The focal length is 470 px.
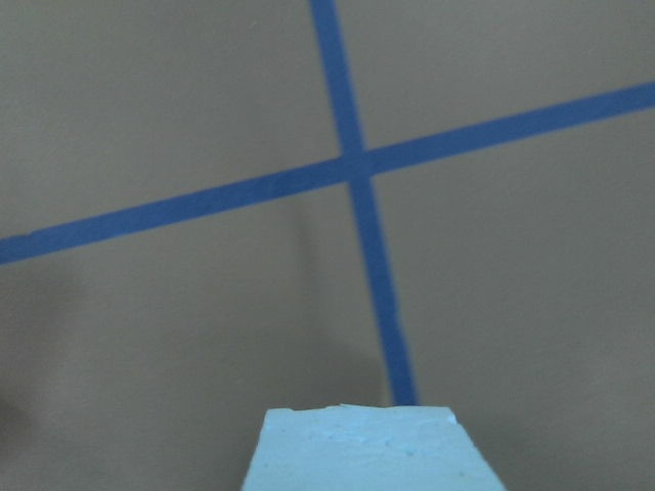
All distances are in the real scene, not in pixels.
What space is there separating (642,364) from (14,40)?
0.912ft

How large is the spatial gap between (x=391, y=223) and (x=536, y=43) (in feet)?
0.30

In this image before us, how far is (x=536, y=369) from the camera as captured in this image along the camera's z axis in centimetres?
18.6

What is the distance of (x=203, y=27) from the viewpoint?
18.6 centimetres

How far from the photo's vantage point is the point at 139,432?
0.18m

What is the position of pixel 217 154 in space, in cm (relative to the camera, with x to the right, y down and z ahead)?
(-4.3, -3.6, 18.6)

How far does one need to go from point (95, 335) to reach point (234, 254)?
2.46 inches

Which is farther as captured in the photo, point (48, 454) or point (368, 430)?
point (48, 454)

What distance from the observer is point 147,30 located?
0.609 feet

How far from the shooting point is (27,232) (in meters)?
0.18

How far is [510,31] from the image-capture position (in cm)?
18.7

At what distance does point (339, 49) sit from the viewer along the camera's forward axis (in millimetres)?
186

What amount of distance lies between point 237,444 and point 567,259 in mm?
148

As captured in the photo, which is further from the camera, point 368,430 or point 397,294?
point 397,294

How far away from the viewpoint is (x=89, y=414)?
185mm

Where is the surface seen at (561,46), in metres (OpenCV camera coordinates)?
(0.092, -0.079, 0.187)

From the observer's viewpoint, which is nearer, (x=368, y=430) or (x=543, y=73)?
(x=368, y=430)

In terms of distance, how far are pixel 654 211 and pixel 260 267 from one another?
15.7 cm

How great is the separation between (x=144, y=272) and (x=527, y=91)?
0.17 meters

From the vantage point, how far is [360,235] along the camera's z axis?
0.19m

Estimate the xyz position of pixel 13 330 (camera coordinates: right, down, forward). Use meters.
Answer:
(-0.122, 0.033, 0.185)
